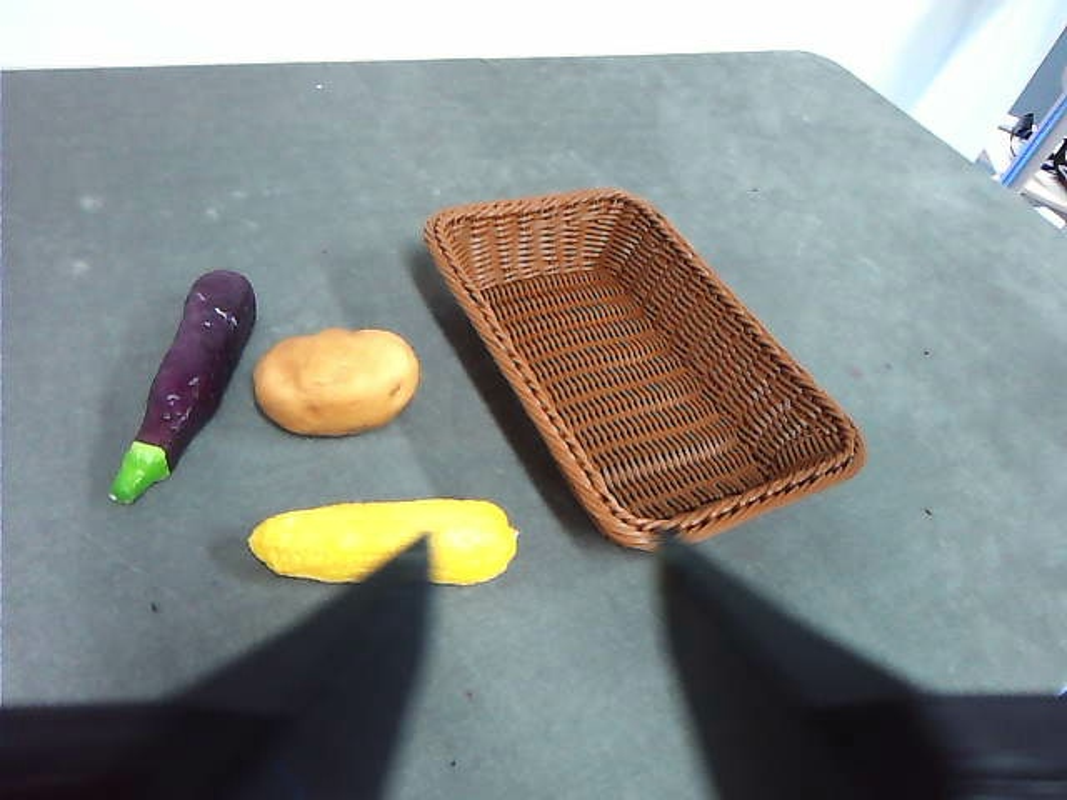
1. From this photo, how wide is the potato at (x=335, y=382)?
2.5 inches, roughly.
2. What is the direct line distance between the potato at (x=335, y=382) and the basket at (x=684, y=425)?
About 9.2 inches.
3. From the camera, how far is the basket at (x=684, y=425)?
20.4 inches from the camera.
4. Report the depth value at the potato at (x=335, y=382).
Around 16.7 inches.
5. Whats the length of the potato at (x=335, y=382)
Maybe 3.6 inches.
